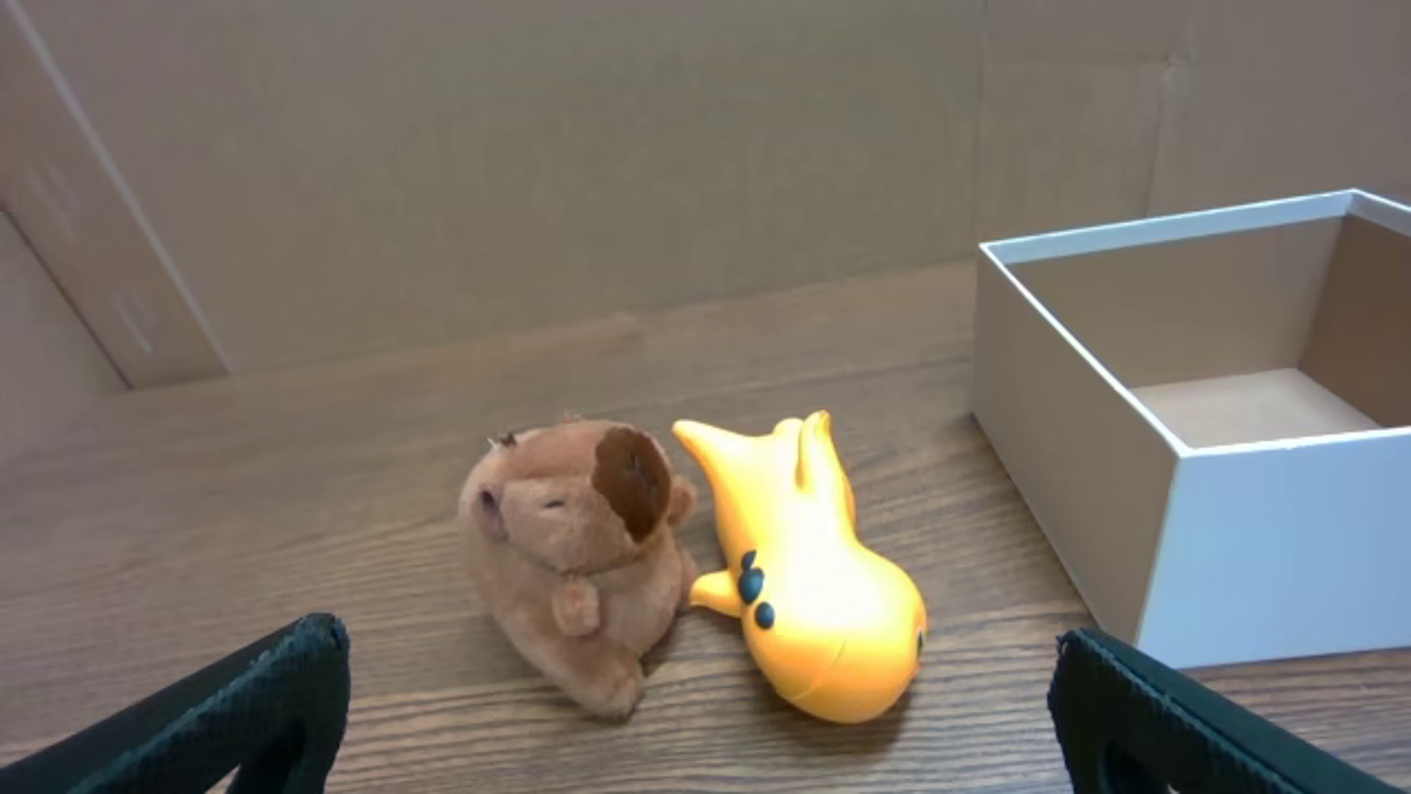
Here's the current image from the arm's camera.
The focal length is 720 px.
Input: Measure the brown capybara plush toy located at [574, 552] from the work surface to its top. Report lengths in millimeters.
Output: 103
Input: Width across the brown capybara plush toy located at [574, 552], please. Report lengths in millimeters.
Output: 98
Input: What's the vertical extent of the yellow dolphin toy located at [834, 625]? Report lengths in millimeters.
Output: 65
